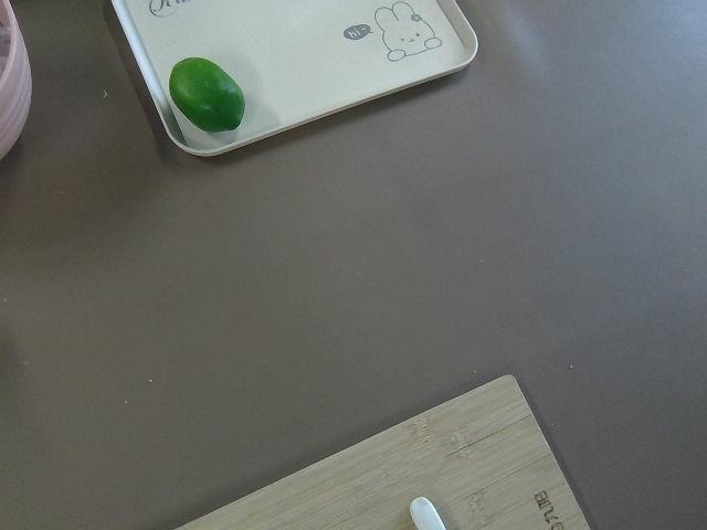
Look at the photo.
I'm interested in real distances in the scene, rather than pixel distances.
**Question:** Find the distance between pixel 104,443 and pixel 463,279. Roughly is fine.
**Answer:** approx. 29 cm

**Question:** If you measured straight from pixel 624,45 to pixel 161,352 with a ruler, what would you get? Roughly is fine.
**Answer:** approx. 53 cm

**Question:** delta depth pixel 463,279 vs pixel 104,443? Roughly is fine.
**Answer:** approx. 7 cm

**Question:** Say the depth of pixel 161,352. Roughly is fine.
**Answer:** approx. 38 cm

**Question:** Where along the depth axis is pixel 165,86, counting from the camera? Roughly is fine.
**Answer:** approx. 44 cm

**Question:** Determine whether pixel 624,45 is located at a distance greater than 39 cm from the camera.
**Answer:** yep

**Question:** Calculate the distance from pixel 165,86 to pixel 496,157. Roughly is fine.
**Answer:** approx. 30 cm

**Question:** Does pixel 496,157 fall at a range of less than 33 cm from the camera?
**Answer:** nope

